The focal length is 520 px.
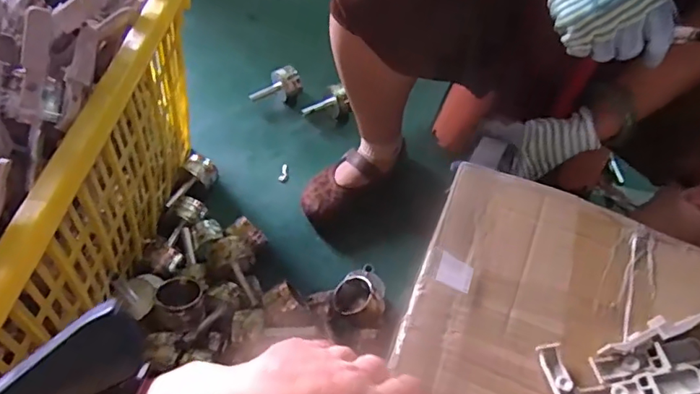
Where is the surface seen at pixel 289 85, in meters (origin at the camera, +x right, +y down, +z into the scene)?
(-0.124, -0.226, 1.047)

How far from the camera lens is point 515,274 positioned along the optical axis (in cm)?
50.0

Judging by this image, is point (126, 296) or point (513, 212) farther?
point (126, 296)

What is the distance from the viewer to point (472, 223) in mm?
523

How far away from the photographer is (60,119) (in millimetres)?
471

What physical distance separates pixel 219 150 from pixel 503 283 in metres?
0.639

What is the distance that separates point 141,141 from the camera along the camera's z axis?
66.1cm

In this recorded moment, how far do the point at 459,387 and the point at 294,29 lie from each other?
1.074 meters

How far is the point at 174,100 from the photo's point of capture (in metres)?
0.796

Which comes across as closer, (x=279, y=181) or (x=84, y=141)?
(x=84, y=141)

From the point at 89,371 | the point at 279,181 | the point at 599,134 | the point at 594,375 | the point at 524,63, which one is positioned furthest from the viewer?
the point at 279,181

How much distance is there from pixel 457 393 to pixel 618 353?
5.71 inches

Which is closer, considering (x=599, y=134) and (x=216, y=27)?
(x=599, y=134)

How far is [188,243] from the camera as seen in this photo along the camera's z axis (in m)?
0.802

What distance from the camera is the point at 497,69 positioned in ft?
2.388

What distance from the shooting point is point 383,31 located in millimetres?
645

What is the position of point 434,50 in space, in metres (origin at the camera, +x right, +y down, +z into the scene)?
(0.110, -0.194, 0.697)

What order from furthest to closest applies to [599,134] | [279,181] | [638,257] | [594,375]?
[279,181] > [599,134] > [638,257] > [594,375]

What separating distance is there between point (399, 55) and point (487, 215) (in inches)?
10.68

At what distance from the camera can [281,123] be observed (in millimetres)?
1057

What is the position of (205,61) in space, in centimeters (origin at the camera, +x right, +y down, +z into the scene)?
(-31.3, -29.4, 110.2)

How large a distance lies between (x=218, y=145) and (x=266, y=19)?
1.508ft

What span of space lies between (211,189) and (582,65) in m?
0.608
